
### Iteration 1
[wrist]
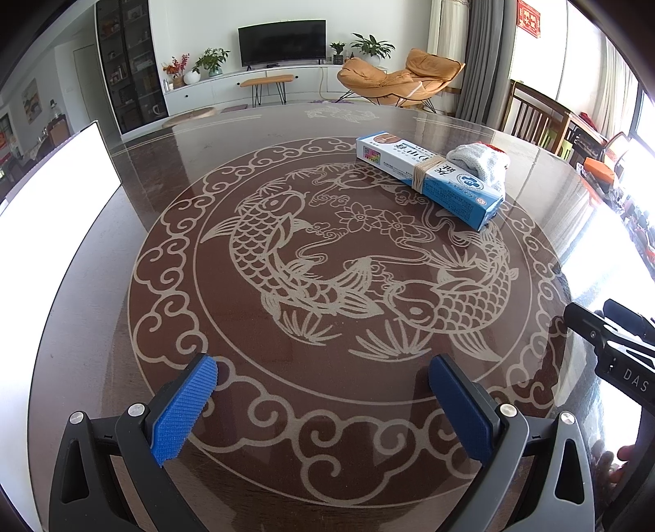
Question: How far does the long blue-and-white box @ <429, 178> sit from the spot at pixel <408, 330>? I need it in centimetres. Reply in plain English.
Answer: That's roughly 12.7 cm.

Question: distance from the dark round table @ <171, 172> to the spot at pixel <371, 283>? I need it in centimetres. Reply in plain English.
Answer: ~25.9 cm

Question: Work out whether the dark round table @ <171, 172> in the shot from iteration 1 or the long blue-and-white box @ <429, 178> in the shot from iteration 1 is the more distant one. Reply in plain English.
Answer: The dark round table is more distant.


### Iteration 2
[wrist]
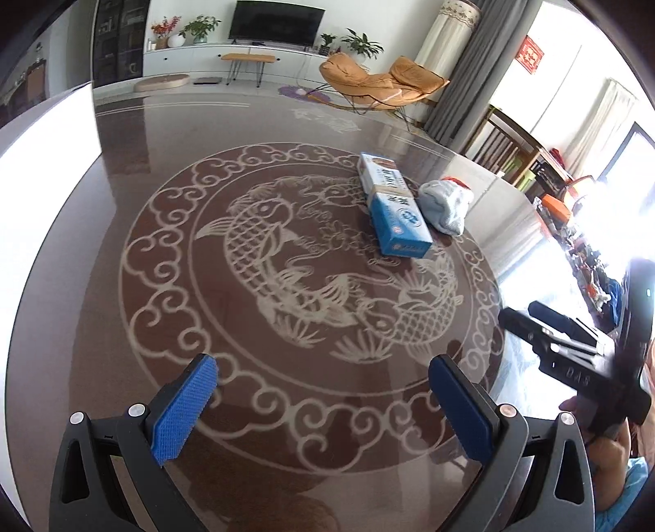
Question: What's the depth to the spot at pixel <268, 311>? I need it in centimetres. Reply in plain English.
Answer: Estimated at 15.6 cm.


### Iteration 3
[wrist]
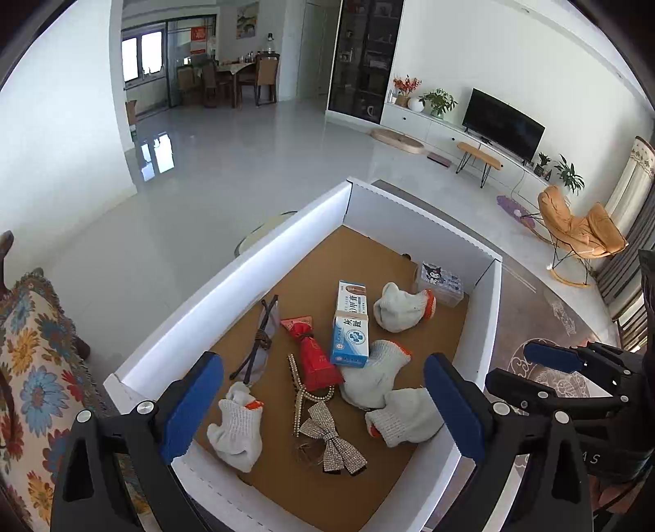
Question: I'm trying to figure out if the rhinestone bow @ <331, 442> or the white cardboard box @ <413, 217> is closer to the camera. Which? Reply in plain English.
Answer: The rhinestone bow, I think.

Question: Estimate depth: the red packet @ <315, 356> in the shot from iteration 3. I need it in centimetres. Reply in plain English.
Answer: 27.3 cm, roughly.

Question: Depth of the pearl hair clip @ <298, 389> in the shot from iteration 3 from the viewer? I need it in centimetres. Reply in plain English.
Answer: It's roughly 26.2 cm from the lens.

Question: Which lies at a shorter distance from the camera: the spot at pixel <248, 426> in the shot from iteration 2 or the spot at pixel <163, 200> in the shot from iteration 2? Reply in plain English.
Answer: That would be the spot at pixel <248, 426> in the shot from iteration 2.

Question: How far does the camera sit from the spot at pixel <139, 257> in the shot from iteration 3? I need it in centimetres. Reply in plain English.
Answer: The spot at pixel <139, 257> in the shot from iteration 3 sits about 104.8 cm away.

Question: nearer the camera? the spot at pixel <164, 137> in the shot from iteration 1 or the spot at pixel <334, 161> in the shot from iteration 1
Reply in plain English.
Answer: It looks like the spot at pixel <334, 161> in the shot from iteration 1 is nearer.

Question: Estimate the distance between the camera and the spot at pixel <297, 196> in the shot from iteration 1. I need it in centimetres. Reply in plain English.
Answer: About 19.4 cm.

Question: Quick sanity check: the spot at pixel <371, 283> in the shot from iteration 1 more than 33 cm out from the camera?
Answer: No

